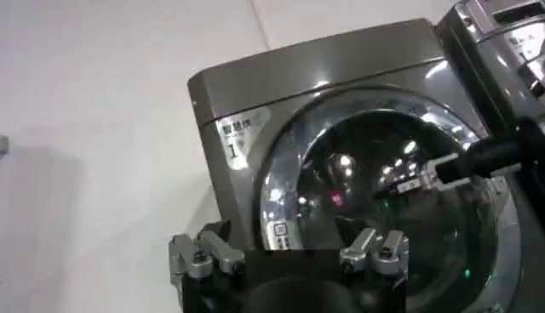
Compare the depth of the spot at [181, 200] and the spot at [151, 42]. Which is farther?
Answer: Given the spot at [181, 200] and the spot at [151, 42], the farther one from the lens is the spot at [151, 42].
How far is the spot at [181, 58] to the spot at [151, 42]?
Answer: In the real scene, the spot at [181, 58] and the spot at [151, 42] are separated by 0.2 m, point to point.
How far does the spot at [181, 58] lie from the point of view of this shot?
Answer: The spot at [181, 58] sits 1.7 m from the camera.
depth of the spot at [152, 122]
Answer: In camera coordinates, the spot at [152, 122] has a depth of 1.6 m.
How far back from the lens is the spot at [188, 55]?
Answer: The range from the camera to the spot at [188, 55] is 1.7 m.
